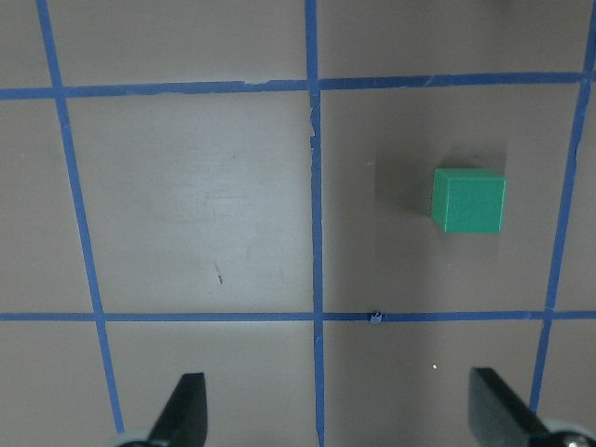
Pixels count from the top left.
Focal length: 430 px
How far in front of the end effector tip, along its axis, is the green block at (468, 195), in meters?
0.216 meters
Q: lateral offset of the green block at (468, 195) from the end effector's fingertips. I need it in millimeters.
right by 129 millimeters
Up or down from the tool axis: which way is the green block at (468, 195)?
up
